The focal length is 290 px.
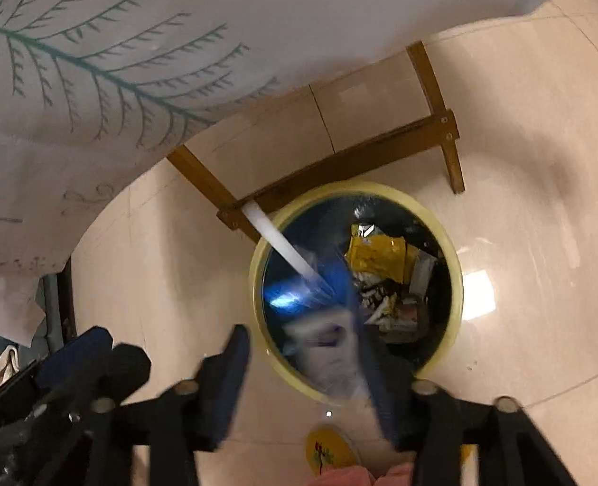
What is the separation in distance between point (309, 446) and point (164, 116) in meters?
0.627

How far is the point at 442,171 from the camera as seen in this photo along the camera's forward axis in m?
0.470

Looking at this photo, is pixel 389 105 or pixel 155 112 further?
pixel 389 105

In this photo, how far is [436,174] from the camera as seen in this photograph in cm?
47.4

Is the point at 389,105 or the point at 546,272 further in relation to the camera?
the point at 389,105

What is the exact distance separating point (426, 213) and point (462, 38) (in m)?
0.545

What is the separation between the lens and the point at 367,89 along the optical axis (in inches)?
21.87

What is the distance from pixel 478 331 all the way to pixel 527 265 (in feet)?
0.472

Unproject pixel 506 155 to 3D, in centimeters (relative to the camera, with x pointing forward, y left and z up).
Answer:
(41.5, -37.7, 16.5)

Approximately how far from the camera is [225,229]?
69.0 centimetres

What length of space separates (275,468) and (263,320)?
0.500m

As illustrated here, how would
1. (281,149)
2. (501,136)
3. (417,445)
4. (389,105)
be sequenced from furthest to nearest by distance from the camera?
(281,149)
(389,105)
(501,136)
(417,445)

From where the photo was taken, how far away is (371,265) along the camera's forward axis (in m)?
0.393

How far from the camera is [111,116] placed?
7.2cm

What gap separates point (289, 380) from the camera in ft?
0.974

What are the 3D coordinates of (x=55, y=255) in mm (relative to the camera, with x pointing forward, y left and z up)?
(152, 172, -6)

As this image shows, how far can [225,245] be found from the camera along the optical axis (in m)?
0.685
